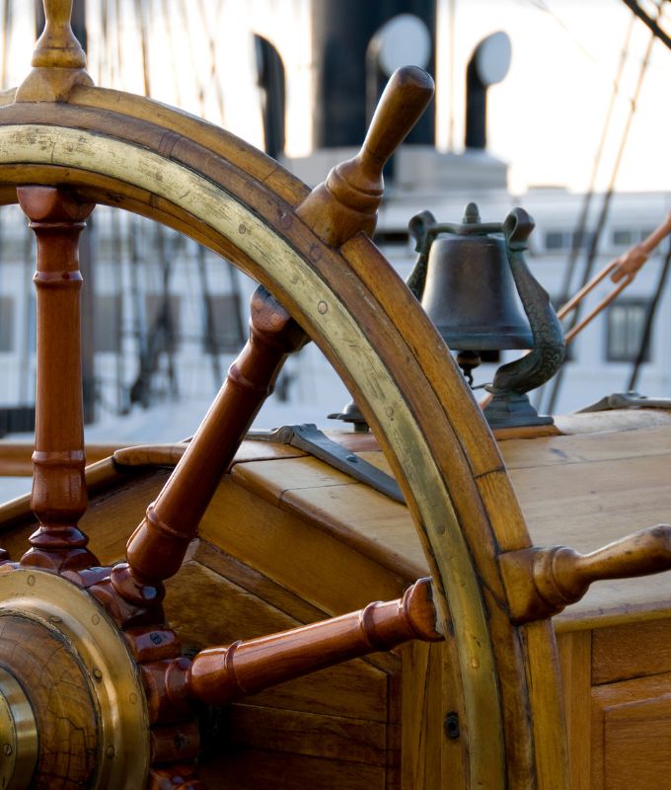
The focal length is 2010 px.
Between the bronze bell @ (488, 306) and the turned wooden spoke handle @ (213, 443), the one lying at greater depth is the bronze bell.
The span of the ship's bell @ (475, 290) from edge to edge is 0.7 feet.
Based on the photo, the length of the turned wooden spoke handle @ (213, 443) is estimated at 1.2 feet.
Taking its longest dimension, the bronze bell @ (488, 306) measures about 1.2 feet.
